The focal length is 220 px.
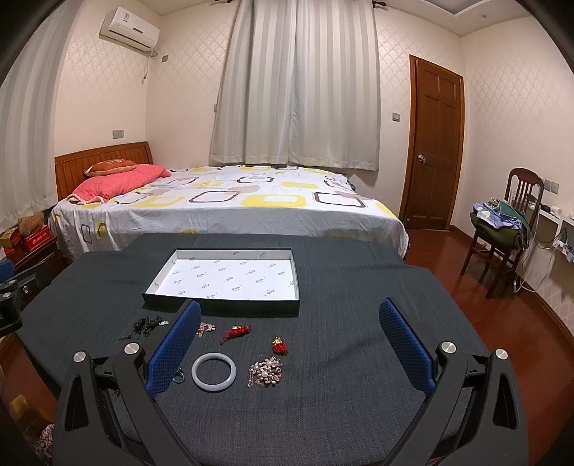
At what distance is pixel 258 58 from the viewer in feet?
5.07

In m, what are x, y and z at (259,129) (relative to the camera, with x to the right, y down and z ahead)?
(-0.288, -1.038, 1.863)

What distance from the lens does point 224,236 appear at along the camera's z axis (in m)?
0.75

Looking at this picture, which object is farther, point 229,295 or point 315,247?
point 315,247

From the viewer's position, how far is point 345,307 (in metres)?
0.42

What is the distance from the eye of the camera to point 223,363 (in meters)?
0.29

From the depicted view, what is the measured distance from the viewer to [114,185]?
1075 millimetres

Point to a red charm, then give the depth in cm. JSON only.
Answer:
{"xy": [279, 346], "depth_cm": 32.0}

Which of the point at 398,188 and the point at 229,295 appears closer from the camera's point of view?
the point at 229,295

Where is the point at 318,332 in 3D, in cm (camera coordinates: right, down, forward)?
(4.9, 16.2, 36.1)

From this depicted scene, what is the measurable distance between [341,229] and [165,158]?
2186 millimetres

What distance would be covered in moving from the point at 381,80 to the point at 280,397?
2488 millimetres

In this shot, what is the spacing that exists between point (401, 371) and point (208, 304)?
0.36 m

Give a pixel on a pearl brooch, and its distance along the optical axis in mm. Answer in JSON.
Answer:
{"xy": [264, 372], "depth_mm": 272}

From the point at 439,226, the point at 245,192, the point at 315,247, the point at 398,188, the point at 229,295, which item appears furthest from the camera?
the point at 439,226

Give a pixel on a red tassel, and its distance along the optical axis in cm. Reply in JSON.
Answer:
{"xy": [236, 332], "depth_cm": 34.2}

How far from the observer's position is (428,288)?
46.8 centimetres

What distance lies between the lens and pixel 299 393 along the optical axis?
0.25 meters

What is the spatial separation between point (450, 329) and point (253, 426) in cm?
39.9

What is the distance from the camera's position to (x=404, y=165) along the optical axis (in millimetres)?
2031
